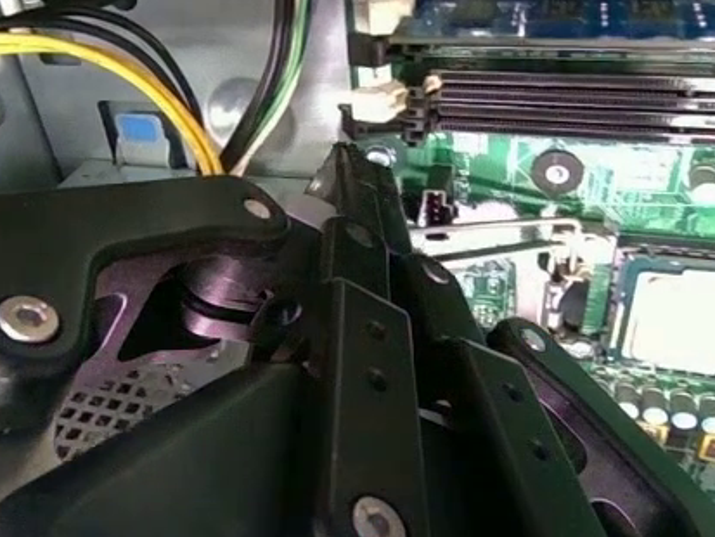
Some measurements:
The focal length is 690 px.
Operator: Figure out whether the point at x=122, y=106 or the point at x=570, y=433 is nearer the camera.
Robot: The point at x=570, y=433
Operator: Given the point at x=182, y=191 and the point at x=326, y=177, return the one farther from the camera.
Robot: The point at x=326, y=177
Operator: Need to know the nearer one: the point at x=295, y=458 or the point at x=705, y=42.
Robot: The point at x=295, y=458
